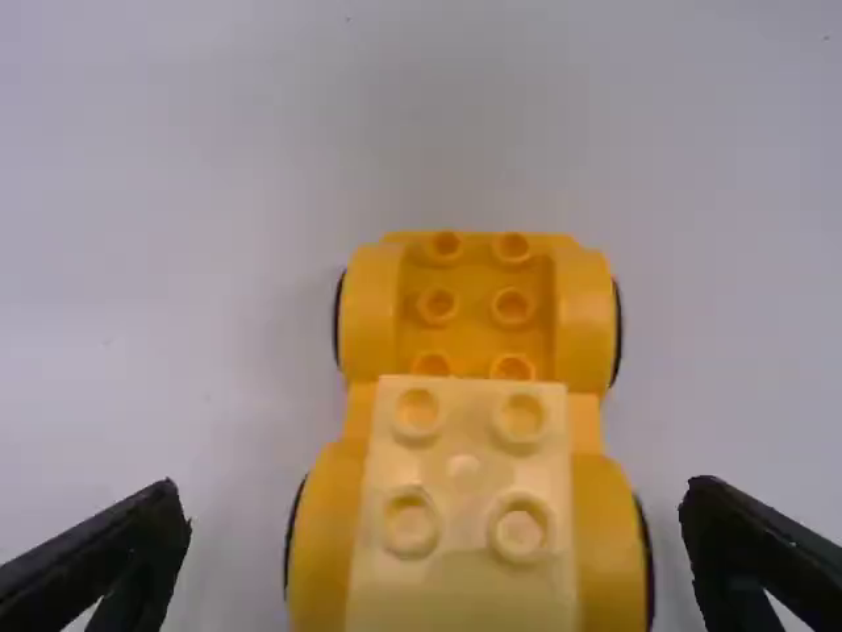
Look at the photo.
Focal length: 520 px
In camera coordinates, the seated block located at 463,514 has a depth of 77 mm.
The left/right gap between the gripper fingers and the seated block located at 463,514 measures 4 mm to the right.
